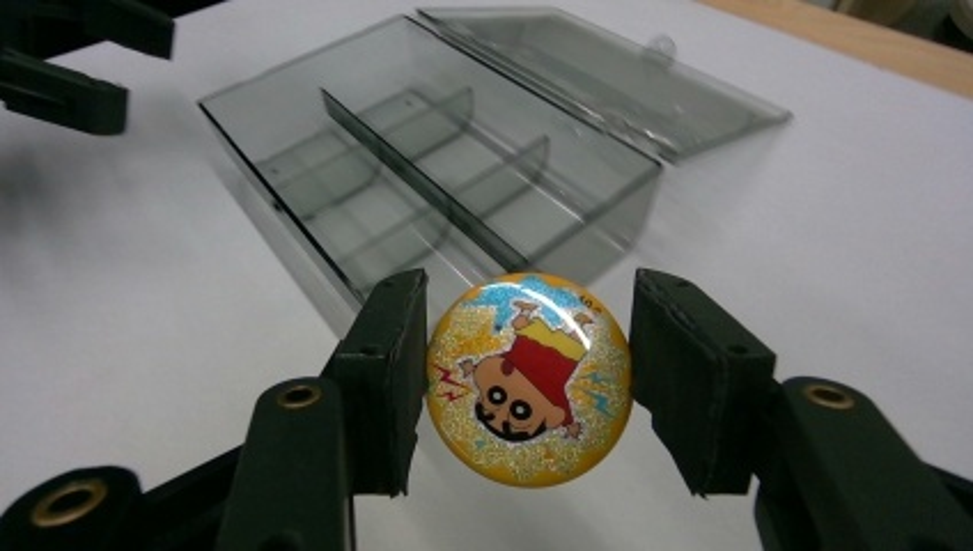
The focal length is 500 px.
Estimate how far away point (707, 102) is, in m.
0.281
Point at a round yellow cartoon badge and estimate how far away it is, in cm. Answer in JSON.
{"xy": [528, 361], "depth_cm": 8.5}
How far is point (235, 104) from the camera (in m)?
0.247
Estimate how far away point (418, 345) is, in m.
0.088
